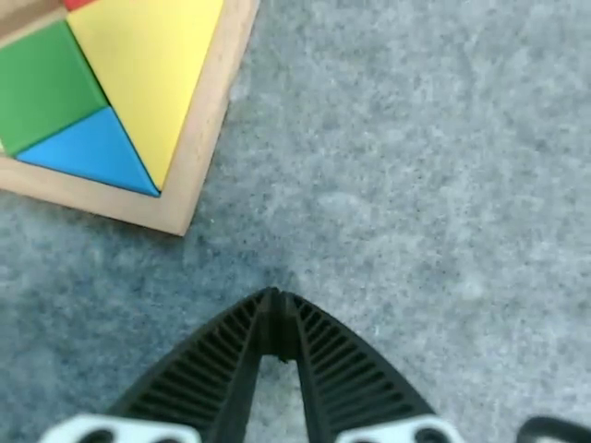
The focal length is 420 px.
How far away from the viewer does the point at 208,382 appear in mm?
89

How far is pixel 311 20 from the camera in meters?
0.146

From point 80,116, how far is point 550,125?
153 millimetres

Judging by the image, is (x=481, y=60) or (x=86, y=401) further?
(x=481, y=60)

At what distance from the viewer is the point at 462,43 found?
0.146 metres

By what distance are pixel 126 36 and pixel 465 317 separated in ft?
0.457

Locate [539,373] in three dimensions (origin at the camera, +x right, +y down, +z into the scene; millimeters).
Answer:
(71, 46, 127)

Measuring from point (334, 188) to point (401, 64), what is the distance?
0.164ft

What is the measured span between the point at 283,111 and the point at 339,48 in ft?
0.098

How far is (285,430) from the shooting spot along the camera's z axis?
0.413 ft

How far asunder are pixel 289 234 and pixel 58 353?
79 millimetres

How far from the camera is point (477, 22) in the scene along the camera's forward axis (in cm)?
14.7

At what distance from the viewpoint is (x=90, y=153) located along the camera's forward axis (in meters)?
0.127

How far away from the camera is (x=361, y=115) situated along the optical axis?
0.141 m

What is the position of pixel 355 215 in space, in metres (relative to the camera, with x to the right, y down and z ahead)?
(0.016, -0.002, 0.135)

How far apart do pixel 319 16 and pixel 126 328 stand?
12.2 cm

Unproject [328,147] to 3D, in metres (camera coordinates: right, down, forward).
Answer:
(0.007, -0.025, 0.139)

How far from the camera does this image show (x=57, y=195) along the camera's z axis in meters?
0.129

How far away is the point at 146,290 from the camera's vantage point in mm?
130
